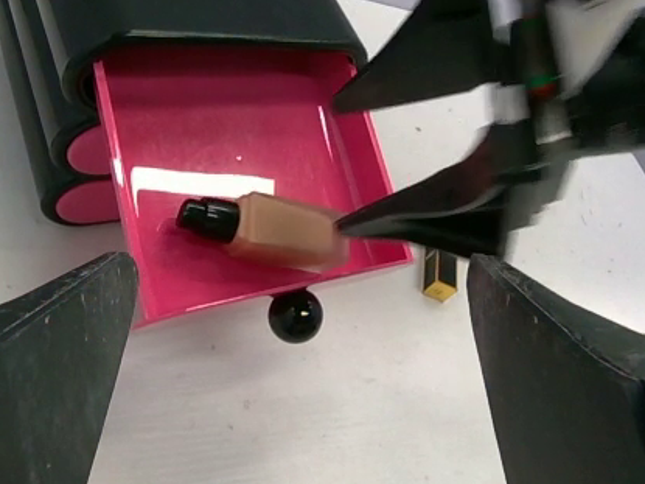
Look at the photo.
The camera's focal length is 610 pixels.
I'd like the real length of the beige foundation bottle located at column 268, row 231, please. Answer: It's 97 mm long.
